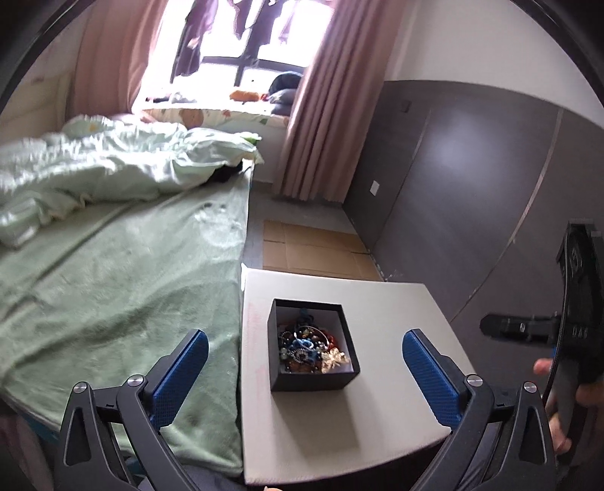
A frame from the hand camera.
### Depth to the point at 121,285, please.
0.30 m

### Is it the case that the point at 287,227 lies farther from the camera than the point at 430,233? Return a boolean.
True

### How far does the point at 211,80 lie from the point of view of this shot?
1.76 m

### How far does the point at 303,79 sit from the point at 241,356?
1.66 m

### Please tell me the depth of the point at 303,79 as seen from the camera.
1.22 m

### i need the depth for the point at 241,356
0.29 m

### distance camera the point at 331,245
1.43 m

